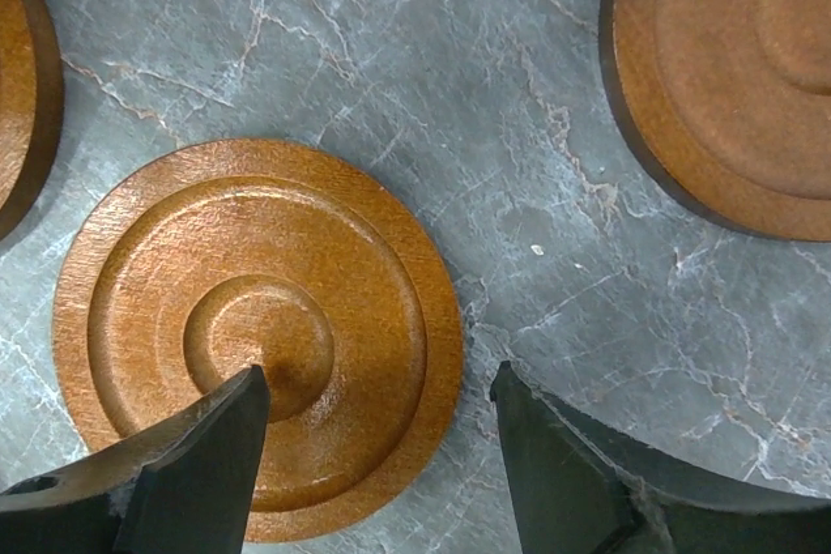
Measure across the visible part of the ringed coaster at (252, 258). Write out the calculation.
True span ≈ 10.8 cm
Edges: (82, 227), (442, 434)
Span in the image = √((442 - 82)² + (434 - 227)²) = 415 px
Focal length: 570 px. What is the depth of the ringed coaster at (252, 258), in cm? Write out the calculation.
Distance from the camera = focal length × true span / span in the image = 570 × 10.8 / 415 = 14.8 cm
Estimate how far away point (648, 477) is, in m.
0.076
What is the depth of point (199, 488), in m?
0.095
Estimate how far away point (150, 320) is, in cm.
15.1
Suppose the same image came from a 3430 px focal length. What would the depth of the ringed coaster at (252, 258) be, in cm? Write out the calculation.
Distance from the camera = focal length × true span / span in the image = 3430 × 10.8 / 415 = 89.3 cm
